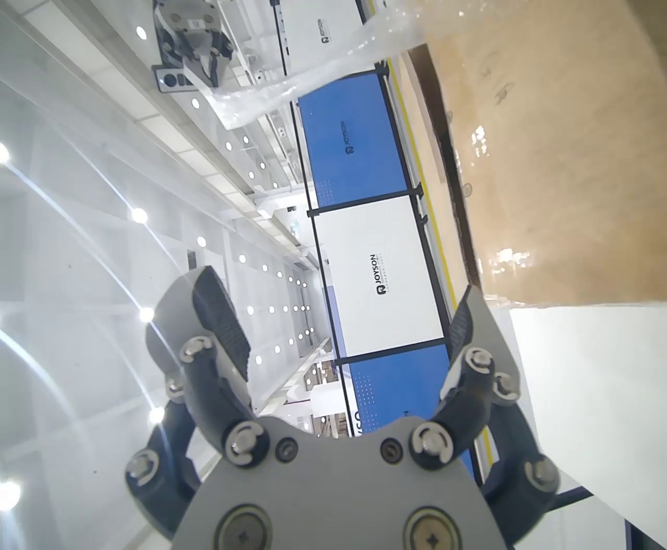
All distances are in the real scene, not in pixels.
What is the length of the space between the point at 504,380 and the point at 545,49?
6.07 inches

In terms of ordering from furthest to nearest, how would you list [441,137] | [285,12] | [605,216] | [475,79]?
[285,12] > [441,137] > [475,79] > [605,216]

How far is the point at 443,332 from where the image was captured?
229.8 centimetres

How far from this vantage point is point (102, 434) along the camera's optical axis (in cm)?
340.6

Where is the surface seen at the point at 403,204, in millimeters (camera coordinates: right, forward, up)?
(608, 2437, 686)

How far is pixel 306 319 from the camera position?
26.595ft

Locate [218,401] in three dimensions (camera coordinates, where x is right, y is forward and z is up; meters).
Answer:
(-0.034, 0.068, -0.036)

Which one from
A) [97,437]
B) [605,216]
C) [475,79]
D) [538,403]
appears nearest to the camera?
[605,216]

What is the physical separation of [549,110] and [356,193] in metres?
2.458

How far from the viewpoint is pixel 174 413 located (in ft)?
0.238

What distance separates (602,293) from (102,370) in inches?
211.30

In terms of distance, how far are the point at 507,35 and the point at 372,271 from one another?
2266 mm

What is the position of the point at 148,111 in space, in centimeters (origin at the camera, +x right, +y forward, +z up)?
(-378.2, 460.0, 320.7)

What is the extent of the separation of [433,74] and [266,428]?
275 millimetres

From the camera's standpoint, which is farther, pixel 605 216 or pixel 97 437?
pixel 97 437

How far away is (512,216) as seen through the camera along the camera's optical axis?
0.480 feet

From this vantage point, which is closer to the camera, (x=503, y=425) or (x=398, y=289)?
(x=503, y=425)

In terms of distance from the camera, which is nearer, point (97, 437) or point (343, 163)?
point (343, 163)

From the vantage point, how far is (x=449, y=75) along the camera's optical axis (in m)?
0.179

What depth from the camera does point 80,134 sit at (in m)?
3.791

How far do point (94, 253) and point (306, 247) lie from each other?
5040 mm

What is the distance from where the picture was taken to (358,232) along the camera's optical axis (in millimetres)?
2421

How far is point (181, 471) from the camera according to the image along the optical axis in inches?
2.54
